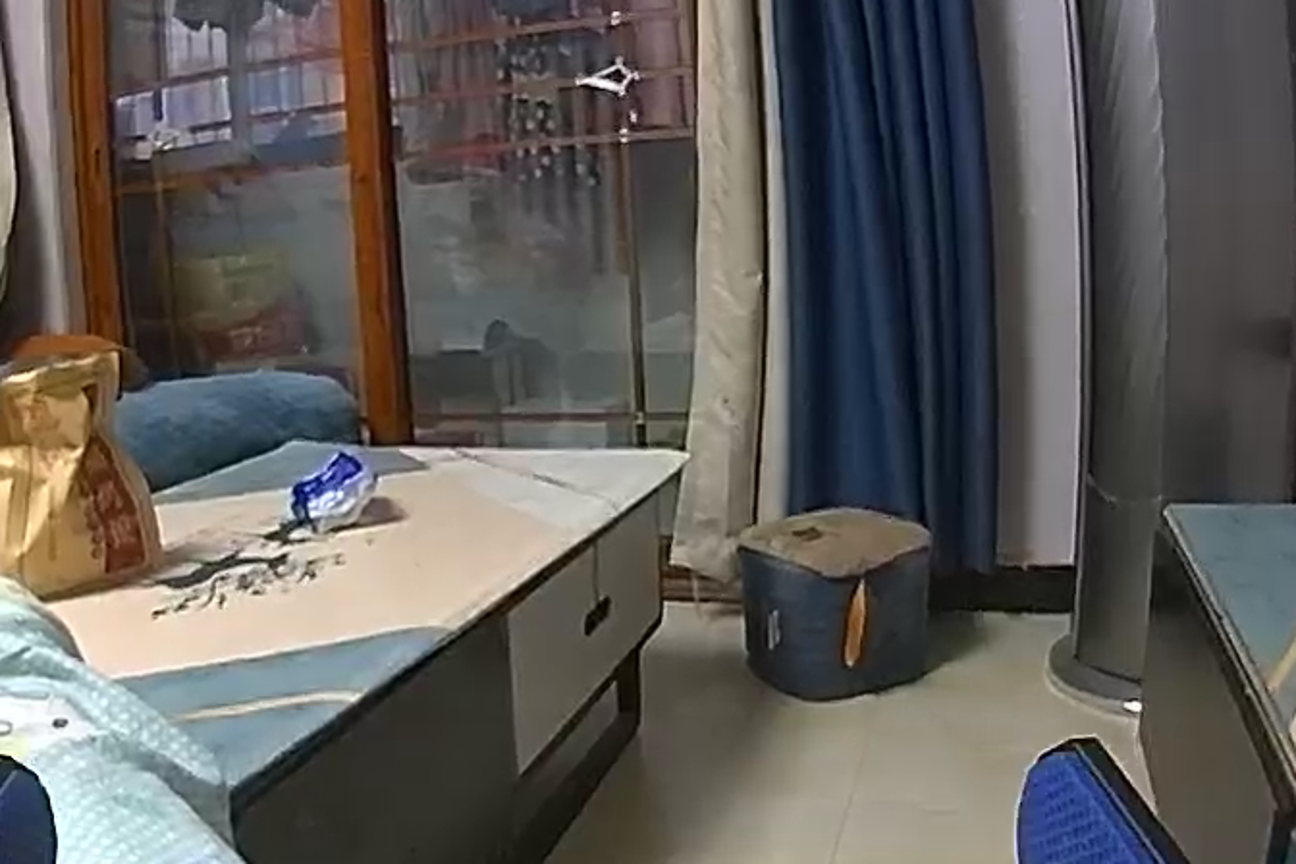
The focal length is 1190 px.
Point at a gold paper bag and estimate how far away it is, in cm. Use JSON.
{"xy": [58, 473], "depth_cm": 118.3}
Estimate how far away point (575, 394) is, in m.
2.684
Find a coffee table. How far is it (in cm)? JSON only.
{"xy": [444, 554], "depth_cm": 131.4}
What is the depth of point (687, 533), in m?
2.226
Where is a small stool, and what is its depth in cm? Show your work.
Location: (836, 598)
Edges: (741, 611), (930, 598)
Size in the image = √((930 − 741)² + (611 − 598)²) = 189 px
Actual size ≈ 31.4 cm
Distance from the camera = focal length × actual size / size in the image = 1190 × 31.4 / 189 = 197.7 cm
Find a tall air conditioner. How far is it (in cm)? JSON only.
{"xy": [1158, 145], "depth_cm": 153.2}
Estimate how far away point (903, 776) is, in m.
1.568
